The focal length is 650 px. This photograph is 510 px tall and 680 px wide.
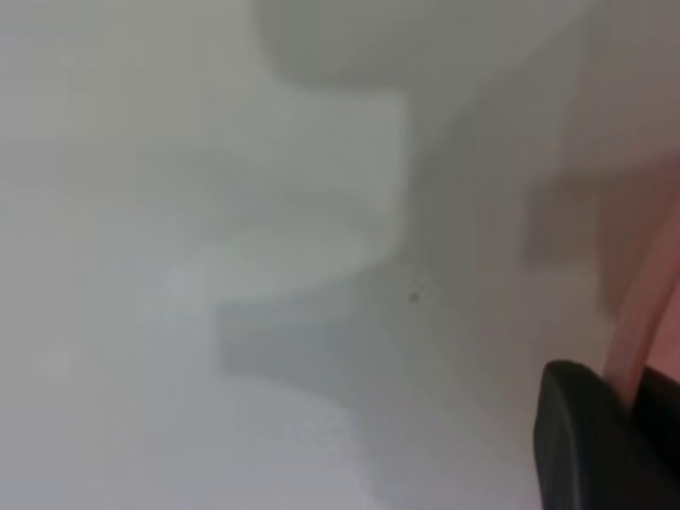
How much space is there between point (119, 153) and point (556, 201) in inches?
4.33

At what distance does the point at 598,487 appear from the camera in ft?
0.288

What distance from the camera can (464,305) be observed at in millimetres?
170

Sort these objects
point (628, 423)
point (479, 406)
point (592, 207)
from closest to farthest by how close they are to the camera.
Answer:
point (628, 423) < point (592, 207) < point (479, 406)

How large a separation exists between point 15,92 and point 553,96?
0.132 m

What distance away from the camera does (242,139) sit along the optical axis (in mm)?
163

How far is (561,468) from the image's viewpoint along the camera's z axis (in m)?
0.114

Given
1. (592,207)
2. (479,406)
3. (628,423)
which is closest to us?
(628,423)

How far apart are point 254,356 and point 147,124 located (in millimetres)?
68

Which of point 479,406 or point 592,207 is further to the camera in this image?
point 479,406

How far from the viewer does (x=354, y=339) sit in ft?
0.579

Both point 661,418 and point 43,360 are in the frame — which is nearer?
point 661,418

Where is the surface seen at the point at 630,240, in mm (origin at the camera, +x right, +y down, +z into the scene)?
(69, -5, 161)

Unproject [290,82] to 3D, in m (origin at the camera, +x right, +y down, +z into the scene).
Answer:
(-0.014, -0.044, 0.157)

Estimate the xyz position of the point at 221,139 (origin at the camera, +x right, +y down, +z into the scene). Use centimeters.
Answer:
(-3.1, -3.1, 16.3)

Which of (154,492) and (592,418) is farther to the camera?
(154,492)

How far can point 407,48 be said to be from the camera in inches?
5.98

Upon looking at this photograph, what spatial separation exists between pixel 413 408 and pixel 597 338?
5.2 centimetres

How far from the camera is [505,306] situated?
0.169m

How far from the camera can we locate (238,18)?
0.505 feet

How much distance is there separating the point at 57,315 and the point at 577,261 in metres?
0.141

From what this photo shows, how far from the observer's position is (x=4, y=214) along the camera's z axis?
0.577ft

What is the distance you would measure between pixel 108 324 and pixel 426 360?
0.089 metres
